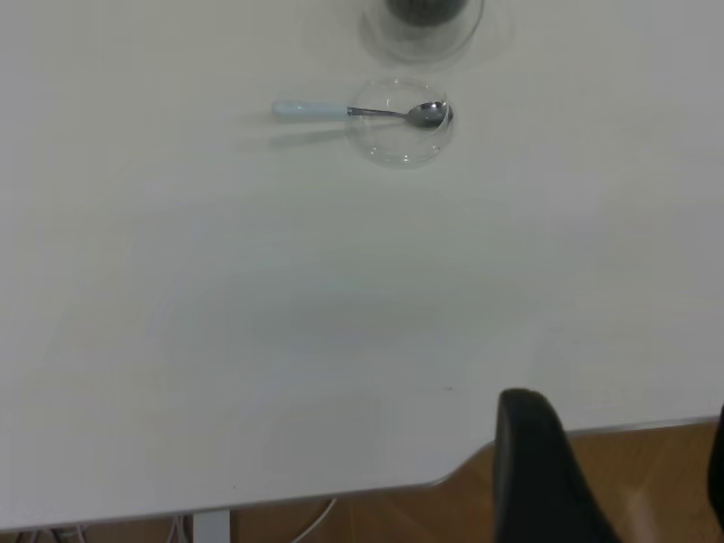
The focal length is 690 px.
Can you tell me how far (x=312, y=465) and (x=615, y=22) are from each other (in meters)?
0.47

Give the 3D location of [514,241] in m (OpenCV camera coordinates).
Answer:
(0.111, -0.029, 0.531)

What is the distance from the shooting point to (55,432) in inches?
18.09

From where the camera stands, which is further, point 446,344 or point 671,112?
point 671,112

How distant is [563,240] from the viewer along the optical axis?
0.53 m

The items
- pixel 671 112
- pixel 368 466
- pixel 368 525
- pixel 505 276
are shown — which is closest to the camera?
pixel 368 466

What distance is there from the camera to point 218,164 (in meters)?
0.55

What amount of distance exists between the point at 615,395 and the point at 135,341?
1.103 feet

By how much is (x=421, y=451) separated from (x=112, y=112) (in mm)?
367

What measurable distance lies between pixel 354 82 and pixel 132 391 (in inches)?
12.19

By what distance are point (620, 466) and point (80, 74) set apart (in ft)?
3.53

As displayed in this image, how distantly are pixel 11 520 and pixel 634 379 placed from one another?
41.8cm

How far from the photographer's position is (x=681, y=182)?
1.825 ft

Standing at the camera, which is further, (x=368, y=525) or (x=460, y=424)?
(x=368, y=525)

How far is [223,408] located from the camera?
47.0cm

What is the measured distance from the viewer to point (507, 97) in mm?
589

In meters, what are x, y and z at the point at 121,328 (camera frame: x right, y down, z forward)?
(-0.175, 0.035, 0.492)

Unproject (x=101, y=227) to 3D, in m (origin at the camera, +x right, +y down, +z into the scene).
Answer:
(-0.202, -0.039, 0.525)

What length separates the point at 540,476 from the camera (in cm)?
9.5

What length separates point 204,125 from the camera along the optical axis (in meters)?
0.57

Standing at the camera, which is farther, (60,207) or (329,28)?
(329,28)

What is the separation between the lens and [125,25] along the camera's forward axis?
1.999ft

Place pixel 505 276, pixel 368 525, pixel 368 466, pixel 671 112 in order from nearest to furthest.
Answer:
pixel 368 466
pixel 505 276
pixel 671 112
pixel 368 525
